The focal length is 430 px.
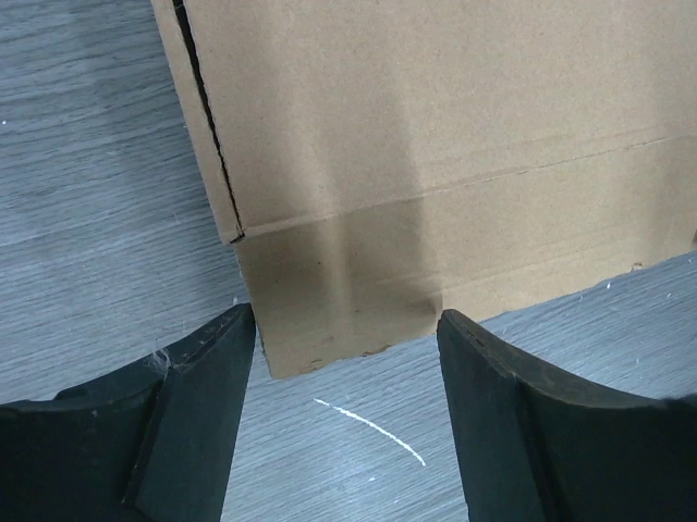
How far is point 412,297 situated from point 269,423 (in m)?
0.10

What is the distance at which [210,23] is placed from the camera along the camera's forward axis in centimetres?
10.6

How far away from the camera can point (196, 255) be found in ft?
0.56

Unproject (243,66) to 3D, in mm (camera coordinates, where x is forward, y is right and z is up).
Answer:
(111, -27, 51)

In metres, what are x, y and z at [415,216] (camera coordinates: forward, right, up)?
(0.135, 0.021, 0.014)

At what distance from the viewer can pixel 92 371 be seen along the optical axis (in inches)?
6.74

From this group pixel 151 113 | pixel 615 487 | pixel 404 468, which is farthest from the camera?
pixel 404 468

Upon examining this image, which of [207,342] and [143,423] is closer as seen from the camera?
[143,423]

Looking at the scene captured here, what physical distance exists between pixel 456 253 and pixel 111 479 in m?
0.11

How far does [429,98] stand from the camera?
0.412ft

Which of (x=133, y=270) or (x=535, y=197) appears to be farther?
(x=133, y=270)

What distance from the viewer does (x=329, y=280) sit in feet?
0.44

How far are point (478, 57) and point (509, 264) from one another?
7.0cm

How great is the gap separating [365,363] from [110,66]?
160 mm

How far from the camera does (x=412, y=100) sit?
124mm

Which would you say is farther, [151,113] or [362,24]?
[151,113]

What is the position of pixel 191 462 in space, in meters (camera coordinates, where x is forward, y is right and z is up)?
(0.091, -0.034, -0.043)

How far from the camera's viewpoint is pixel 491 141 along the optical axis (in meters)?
0.13

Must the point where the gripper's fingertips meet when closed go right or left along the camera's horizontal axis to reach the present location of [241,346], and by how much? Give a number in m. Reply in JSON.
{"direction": "left", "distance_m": 0.031}

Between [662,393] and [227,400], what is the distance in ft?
0.95

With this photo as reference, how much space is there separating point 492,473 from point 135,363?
8.2cm

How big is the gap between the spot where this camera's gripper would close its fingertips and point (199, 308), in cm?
6.6

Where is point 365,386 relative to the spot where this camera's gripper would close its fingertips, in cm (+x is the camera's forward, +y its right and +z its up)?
(6.1, 1.0, -4.4)

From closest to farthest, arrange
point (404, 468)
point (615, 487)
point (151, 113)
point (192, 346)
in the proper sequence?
point (615, 487) < point (192, 346) < point (151, 113) < point (404, 468)

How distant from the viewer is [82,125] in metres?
0.15

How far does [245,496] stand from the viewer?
205 millimetres

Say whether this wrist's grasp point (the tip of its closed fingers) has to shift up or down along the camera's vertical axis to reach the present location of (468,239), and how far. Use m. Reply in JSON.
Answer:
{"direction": "up", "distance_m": 0.025}
